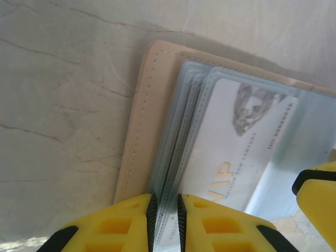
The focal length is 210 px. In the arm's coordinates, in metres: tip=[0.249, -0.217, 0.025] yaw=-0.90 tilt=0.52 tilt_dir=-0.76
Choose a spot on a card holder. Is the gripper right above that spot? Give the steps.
Card holder: pixel (144, 121)
Where the gripper would land: (166, 204)
Error right in the image ≈ -0.007 m
Error up in the image ≈ 0.040 m
Image right, in the arm's axes = (cos(yaw), sin(yaw)) = (cos(-0.90), sin(-0.90)) = (0.622, -0.783)
Image up, in the arm's axes = (-sin(yaw), cos(yaw)) = (0.783, 0.622)
Move = error right · image right + error up · image up = -0.007 · (0.622, -0.783) + 0.040 · (0.783, 0.622) = (0.027, 0.030) m
Goal = tip + move = (0.249, -0.217) + (0.027, 0.030) = (0.276, -0.187) m
Length of the move = √(0.027² + 0.030²) = 0.040 m
Lined up (within 0.02 m)? 0.040 ≥ 0.02, so no
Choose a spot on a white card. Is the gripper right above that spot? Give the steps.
White card: pixel (239, 149)
Where the gripper would land: (166, 204)
Error right in the image ≈ 0.036 m
Error up in the image ≈ 0.021 m
Image right, in the arm's axes = (cos(yaw), sin(yaw)) = (cos(-0.90), sin(-0.90)) = (0.622, -0.783)
Image up, in the arm's axes = (-sin(yaw), cos(yaw)) = (0.783, 0.622)
Move = error right · image right + error up · image up = 0.036 · (0.622, -0.783) + 0.021 · (0.783, 0.622) = (0.039, -0.015) m
Goal = tip + move = (0.249, -0.217) + (0.039, -0.015) = (0.288, -0.232) m
Length of the move = √(0.039² + (-0.015)²) = 0.042 m
Lined up (within 0.02 m)? 0.042 ≥ 0.02, so no
